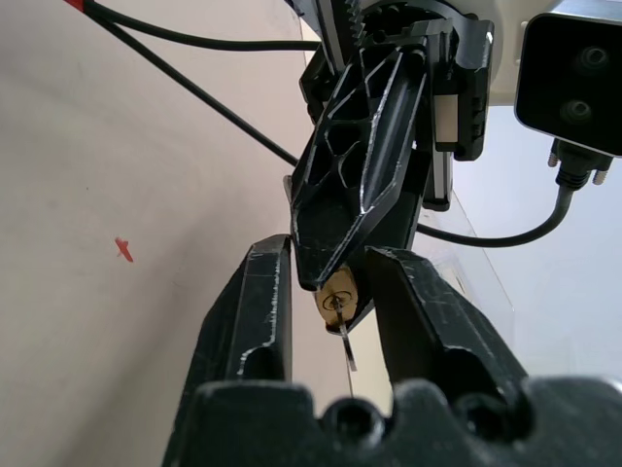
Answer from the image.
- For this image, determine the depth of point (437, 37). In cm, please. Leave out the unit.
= 10.9
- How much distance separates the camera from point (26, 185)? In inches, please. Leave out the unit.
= 7.4
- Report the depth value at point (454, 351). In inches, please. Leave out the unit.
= 2.6
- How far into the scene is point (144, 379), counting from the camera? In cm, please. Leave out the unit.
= 19.4
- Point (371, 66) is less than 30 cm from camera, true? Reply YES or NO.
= YES
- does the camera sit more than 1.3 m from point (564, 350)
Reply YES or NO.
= NO
